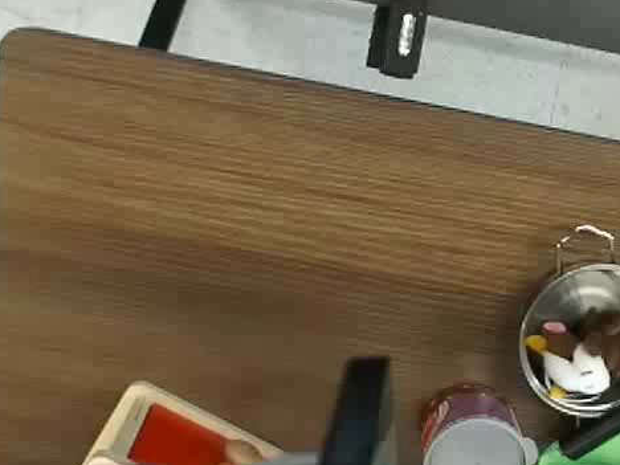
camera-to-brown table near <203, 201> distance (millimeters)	603
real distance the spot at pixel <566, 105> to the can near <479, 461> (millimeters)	830
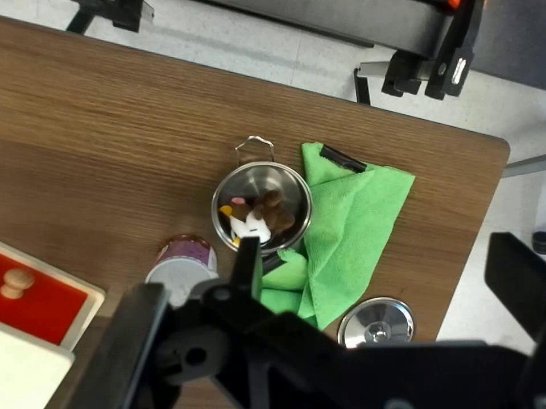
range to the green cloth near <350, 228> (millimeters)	443
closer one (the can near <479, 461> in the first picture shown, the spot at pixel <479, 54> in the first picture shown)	can near <479, 461> in the first picture shown
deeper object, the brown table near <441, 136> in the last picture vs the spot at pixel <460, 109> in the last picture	spot at pixel <460, 109> in the last picture
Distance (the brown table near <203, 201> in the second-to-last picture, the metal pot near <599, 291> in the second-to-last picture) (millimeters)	248
